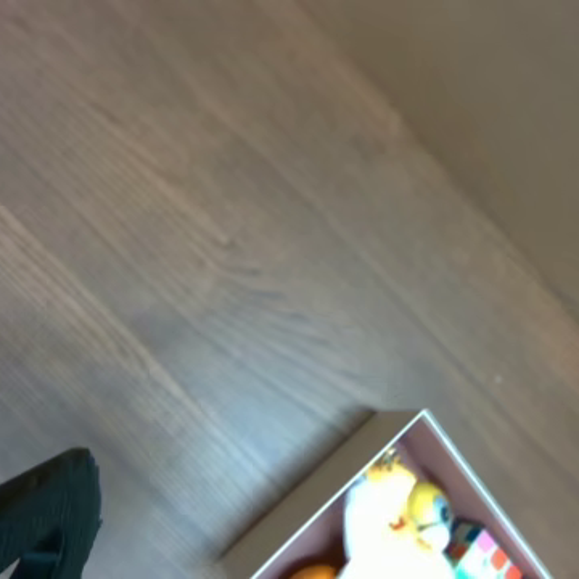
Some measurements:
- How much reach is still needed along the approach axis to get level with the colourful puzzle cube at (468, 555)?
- About 9.1 in.
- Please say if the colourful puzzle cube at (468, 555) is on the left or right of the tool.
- Right.
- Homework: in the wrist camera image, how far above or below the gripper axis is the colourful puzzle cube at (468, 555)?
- 13.0 in down.
